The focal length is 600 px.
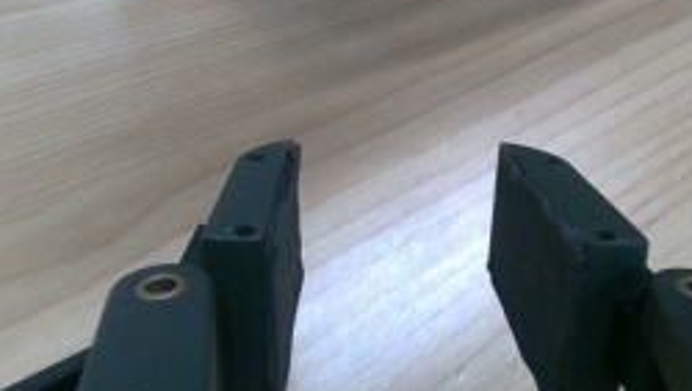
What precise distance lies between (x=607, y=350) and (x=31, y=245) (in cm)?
12.7

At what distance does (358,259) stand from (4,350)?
8.1 cm

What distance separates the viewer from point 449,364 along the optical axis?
137mm

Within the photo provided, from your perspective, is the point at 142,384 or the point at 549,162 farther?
the point at 549,162

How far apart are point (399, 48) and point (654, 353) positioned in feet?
0.466

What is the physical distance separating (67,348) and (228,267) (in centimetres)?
7.3

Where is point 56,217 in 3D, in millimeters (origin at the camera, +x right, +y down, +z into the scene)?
(-70, 5, 148)

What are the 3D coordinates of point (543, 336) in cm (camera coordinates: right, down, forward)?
(2.8, 2.0, 8.5)

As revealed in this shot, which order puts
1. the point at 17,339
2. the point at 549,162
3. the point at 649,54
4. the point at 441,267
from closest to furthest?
1. the point at 549,162
2. the point at 17,339
3. the point at 441,267
4. the point at 649,54

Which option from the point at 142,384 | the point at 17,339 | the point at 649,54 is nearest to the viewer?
the point at 142,384

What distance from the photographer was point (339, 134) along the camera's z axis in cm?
17.1

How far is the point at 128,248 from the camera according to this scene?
14.5 centimetres

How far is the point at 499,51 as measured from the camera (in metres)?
0.197

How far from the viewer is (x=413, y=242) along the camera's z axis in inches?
6.07

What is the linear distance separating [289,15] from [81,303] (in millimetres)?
110

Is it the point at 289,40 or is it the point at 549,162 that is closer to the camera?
the point at 549,162

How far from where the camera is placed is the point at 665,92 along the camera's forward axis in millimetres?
195

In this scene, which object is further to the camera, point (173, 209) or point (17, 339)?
point (173, 209)

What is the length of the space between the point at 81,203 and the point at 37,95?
0.130 ft

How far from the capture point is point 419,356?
13.8cm

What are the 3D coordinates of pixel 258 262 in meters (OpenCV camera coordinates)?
(-0.011, 0.009, 0.078)

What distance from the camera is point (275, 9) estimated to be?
0.646 ft

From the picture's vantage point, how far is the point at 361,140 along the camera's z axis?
0.560ft
